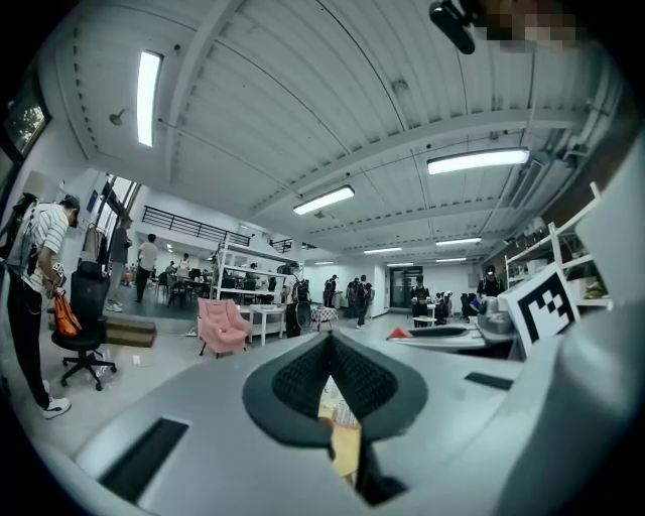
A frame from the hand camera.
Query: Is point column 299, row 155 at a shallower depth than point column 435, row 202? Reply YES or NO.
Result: YES.
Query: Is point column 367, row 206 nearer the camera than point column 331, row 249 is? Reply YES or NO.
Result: YES.
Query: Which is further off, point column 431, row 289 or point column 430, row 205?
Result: That's point column 431, row 289.
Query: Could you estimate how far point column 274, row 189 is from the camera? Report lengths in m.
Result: Depth: 2.60 m.
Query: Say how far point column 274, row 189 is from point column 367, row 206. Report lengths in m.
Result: 1.82 m
